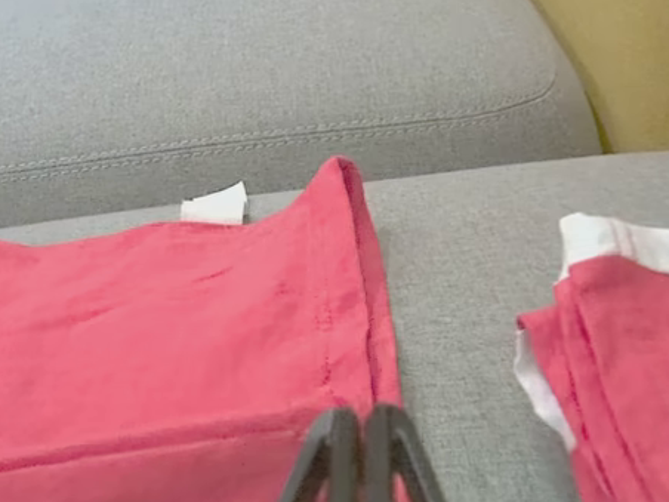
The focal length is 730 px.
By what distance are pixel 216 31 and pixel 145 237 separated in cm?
27.9

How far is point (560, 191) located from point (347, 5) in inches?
11.96

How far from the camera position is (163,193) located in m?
0.46

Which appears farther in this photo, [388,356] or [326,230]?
[326,230]

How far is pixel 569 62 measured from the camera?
1.723 feet

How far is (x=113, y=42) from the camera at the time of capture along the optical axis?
543 mm

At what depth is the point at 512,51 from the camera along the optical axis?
1.651 ft

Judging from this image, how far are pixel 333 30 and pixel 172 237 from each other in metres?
0.28

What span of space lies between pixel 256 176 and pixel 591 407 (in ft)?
1.10

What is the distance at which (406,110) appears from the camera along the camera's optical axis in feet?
1.51

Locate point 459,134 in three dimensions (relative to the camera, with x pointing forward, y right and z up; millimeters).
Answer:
(459, 76, 70)

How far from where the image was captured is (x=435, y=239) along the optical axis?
0.28m

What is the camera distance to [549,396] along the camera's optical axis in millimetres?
169

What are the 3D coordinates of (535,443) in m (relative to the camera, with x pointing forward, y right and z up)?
(0.184, 0.052, -0.050)

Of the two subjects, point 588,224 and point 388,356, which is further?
point 388,356

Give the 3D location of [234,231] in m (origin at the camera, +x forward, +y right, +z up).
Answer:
(0.289, -0.039, 0.007)

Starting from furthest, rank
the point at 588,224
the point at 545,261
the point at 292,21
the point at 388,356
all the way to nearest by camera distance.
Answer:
1. the point at 292,21
2. the point at 545,261
3. the point at 388,356
4. the point at 588,224

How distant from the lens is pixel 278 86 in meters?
0.48

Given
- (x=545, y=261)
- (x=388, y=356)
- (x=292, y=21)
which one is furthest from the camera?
(x=292, y=21)

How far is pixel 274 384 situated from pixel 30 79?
1.301 ft

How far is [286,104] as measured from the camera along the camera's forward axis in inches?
18.51

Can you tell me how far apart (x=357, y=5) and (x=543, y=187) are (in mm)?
293

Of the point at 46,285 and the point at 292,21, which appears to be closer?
the point at 46,285
